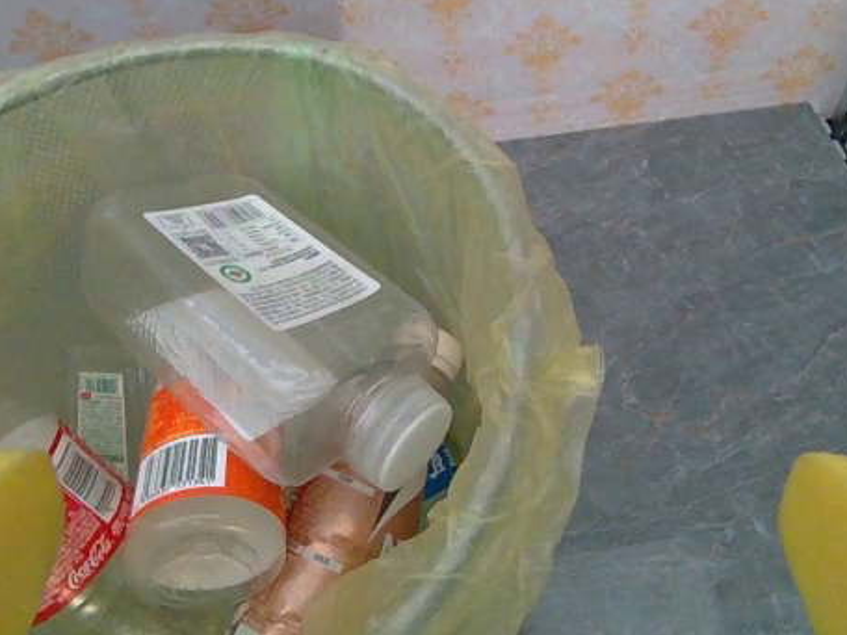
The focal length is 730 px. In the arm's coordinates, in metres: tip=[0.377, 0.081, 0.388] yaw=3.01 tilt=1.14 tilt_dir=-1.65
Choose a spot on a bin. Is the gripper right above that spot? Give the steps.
Bin: pixel (493, 203)
Going straight down, the gripper lands at: (471, 625)
Error right in the picture ≈ 0.013 m
Error up in the picture ≈ 0.119 m
Picture right, in the arm's axes = (cos(yaw), sin(yaw)) = (cos(3.01), sin(3.01)) = (-0.991, 0.131)
Picture up, in the arm's axes = (-sin(yaw), cos(yaw)) = (-0.131, -0.991)
Move = error right · picture right + error up · picture up = 0.013 · (-0.991, 0.131) + 0.119 · (-0.131, -0.991) = (-0.028, -0.116) m
New position = tip + move = (0.377, 0.081) + (-0.028, -0.116) = (0.349, -0.035) m
Length of the move = √((-0.028)² + (-0.116)²) = 0.119 m
Lined up (within 0.02 m)? 0.119 ≥ 0.02, so no
